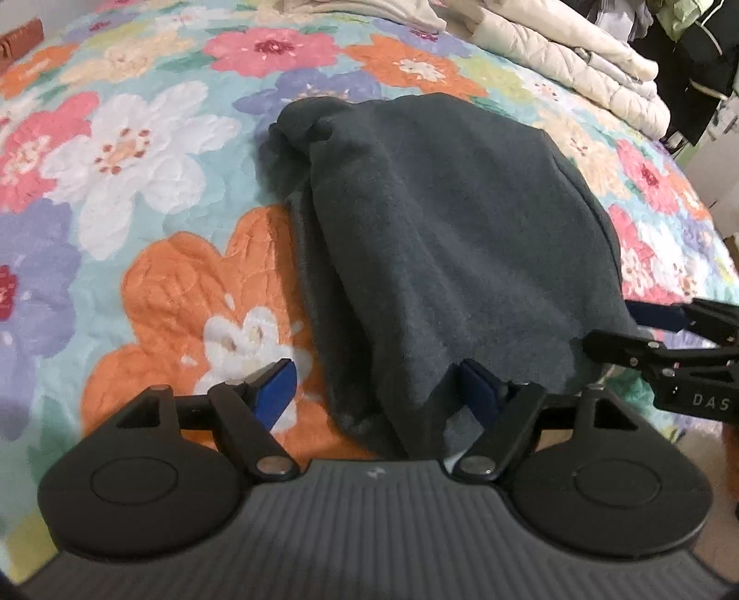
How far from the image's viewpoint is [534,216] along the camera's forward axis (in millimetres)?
196

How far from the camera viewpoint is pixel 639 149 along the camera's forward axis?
1.465 ft

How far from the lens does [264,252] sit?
17.6 cm

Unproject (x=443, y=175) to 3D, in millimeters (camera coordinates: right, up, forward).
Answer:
(43, 69, 203)

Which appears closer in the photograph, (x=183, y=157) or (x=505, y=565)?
(x=505, y=565)

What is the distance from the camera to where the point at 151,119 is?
0.208m

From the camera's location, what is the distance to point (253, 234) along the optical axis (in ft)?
0.589

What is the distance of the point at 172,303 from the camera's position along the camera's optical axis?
15.2cm

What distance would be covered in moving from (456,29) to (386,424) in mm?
638

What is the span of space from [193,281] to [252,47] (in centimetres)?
29.8

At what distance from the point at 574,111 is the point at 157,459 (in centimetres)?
61.7

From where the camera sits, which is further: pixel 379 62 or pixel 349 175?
pixel 379 62

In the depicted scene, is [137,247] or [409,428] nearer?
[409,428]

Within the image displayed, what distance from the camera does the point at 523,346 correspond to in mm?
168

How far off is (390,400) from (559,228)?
0.493ft

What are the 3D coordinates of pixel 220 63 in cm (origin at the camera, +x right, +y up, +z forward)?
(-15.4, 22.5, 26.7)

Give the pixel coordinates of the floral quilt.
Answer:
(138,152)

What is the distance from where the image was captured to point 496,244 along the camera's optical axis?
7.49 inches
